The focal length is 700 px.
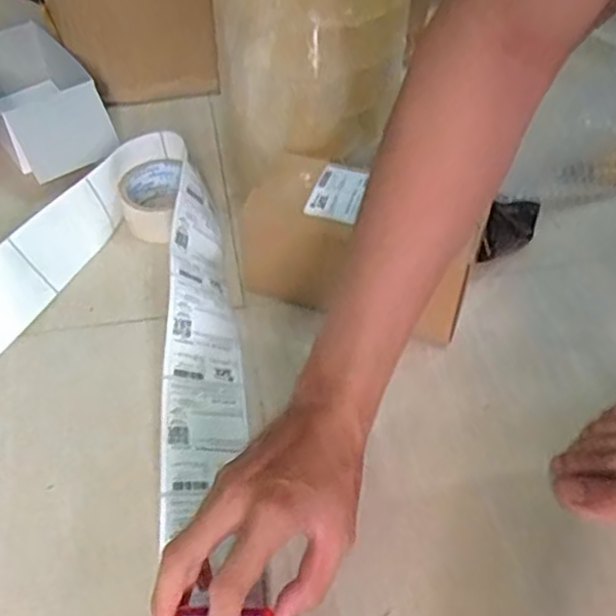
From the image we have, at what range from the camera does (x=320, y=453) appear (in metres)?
0.449

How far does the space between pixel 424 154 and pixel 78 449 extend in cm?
38.5

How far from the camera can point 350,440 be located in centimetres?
46.0

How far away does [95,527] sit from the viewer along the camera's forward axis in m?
0.556

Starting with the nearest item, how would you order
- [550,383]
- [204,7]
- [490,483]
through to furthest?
[490,483], [550,383], [204,7]

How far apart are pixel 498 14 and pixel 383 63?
28.5 cm

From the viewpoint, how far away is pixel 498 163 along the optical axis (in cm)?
43.9

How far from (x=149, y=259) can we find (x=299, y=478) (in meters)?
0.376

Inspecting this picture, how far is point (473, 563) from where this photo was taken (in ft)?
1.804

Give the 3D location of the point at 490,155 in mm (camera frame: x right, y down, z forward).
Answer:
(108, -92, 432)

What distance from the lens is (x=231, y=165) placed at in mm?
812

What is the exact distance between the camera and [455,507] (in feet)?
1.872

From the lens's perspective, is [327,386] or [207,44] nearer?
[327,386]

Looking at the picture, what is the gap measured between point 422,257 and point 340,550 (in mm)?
189

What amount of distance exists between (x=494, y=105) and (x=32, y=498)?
1.495ft

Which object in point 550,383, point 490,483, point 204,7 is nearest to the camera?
point 490,483

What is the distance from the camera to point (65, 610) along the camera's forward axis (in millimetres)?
513

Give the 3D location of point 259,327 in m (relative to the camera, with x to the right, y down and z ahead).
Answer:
(-0.047, 0.018, 0.679)

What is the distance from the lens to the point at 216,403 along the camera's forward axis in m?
0.622

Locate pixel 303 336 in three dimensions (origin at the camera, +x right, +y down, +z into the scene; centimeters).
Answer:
(-0.5, 2.7, 67.8)

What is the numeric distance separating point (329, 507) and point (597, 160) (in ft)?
1.779

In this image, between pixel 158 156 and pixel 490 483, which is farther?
pixel 158 156

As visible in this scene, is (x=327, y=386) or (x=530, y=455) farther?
(x=530, y=455)
